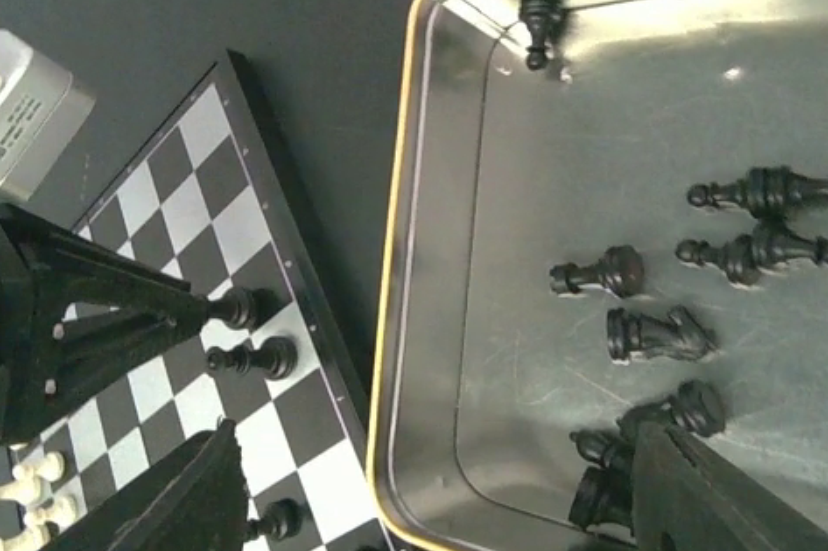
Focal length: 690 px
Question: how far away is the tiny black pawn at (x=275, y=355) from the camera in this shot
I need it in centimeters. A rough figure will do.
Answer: That's 29 centimetres.

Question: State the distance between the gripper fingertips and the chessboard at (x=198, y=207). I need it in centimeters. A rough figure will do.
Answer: Roughly 28 centimetres.

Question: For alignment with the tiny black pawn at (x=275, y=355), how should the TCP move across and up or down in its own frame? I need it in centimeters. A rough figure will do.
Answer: Move the gripper 7 centimetres to the left and 10 centimetres down.

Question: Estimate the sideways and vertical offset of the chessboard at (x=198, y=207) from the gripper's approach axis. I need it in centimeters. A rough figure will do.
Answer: To line the gripper up with the chessboard at (x=198, y=207) in its own frame, it should move 12 centimetres to the left and 7 centimetres down.

